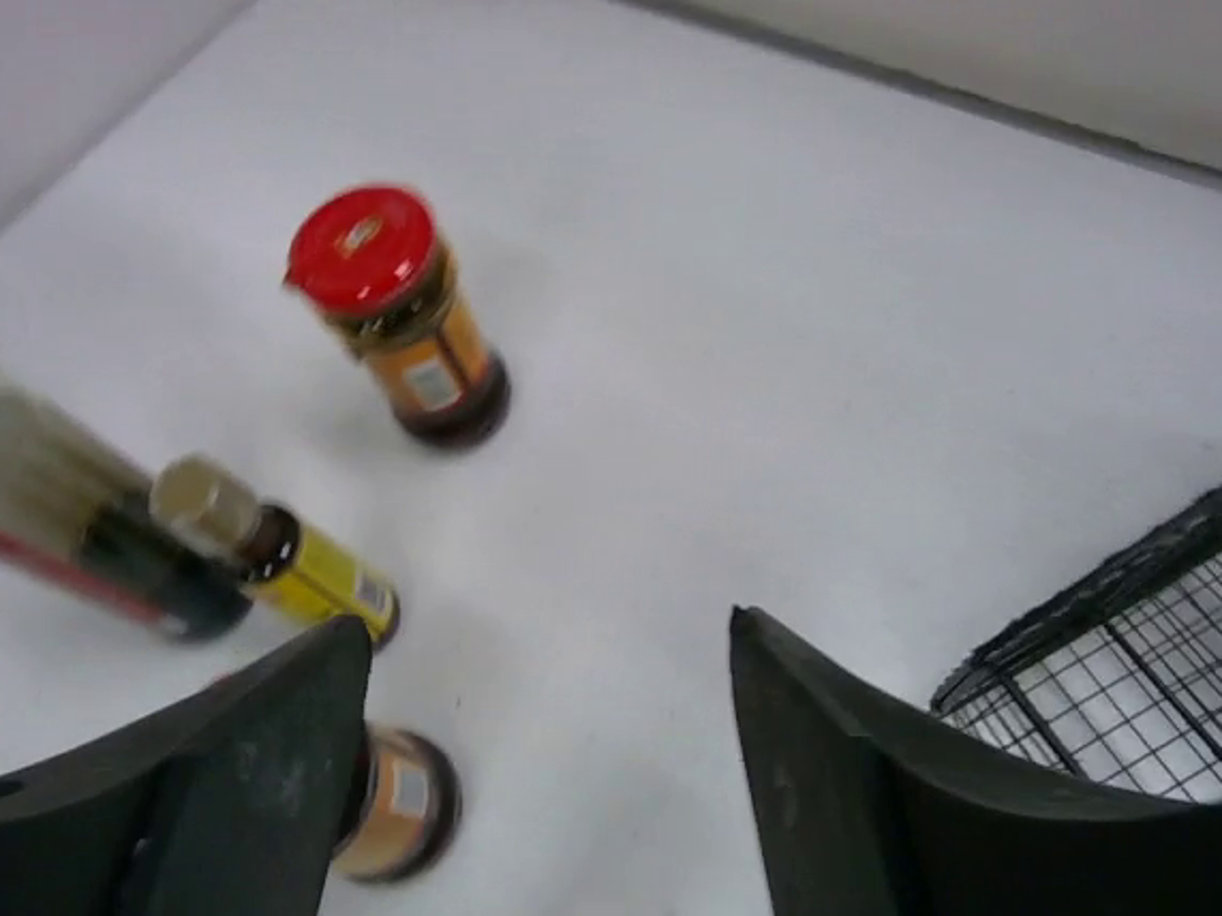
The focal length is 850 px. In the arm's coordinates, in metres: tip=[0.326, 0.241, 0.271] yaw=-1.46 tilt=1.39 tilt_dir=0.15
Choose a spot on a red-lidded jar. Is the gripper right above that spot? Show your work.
Red-lidded jar: at (371, 262)
Where the gripper would land: (678, 839)
Error right in the picture ~ -0.098 m
Error up in the picture ~ 0.204 m
Picture right, in the arm's axes = (cos(yaw), sin(yaw)) = (cos(-1.46), sin(-1.46)) = (0.111, -0.994)
Picture up, in the arm's axes = (-sin(yaw), cos(yaw)) = (0.994, 0.111)
Move = error right * picture right + error up * picture up = -0.098 * (0.111, -0.994) + 0.204 * (0.994, 0.111) = (0.192, 0.120) m
New position = tip + move = (0.326, 0.241) + (0.192, 0.120) = (0.518, 0.361) m
Distance to move = sqrt(0.192**2 + 0.120**2) = 0.226 m
Lined up (within 0.02 m)? 0.226 >= 0.02, so no
